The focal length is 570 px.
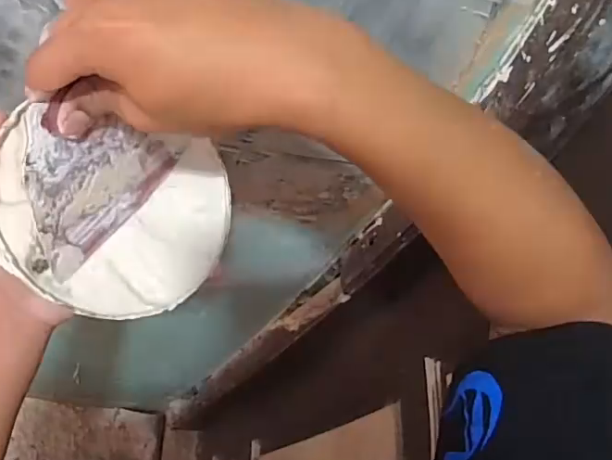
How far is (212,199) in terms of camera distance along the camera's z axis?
35.9cm

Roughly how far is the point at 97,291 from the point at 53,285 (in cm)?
2.6

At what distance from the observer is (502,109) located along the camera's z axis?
47.1 centimetres

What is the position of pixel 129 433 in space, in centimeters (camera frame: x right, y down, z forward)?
(-44.4, 57.6, 146.8)

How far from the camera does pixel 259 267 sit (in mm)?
753

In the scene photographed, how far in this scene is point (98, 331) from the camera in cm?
98.1

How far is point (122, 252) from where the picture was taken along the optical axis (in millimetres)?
326

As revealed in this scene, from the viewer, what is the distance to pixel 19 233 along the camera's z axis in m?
0.296

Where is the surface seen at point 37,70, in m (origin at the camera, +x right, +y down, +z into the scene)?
(-0.118, -0.071, 0.226)

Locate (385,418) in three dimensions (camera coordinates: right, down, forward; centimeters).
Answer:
(12.0, 24.4, 72.5)

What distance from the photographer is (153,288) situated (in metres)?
0.328

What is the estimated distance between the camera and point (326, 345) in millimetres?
931

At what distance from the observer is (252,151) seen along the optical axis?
21.12 inches
